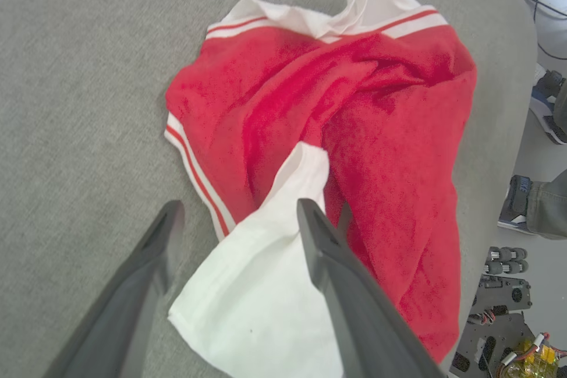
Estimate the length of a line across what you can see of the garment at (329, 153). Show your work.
Physical size ~ 16.7 cm
Endpoints: (173, 143), (453, 162)
Size in the image = sqrt((453 - 173)**2 + (162 - 143)**2) = 281 px
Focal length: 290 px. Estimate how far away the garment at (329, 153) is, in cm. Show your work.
Distance from the camera = focal length * physical size / size in the image = 290 * 16.7 / 281 = 17.2 cm
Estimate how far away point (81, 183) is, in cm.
17.2
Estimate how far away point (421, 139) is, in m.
0.152
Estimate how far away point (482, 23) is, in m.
0.287
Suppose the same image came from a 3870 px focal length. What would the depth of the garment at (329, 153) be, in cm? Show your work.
Distance from the camera = focal length * physical size / size in the image = 3870 * 16.7 / 281 = 230.0 cm
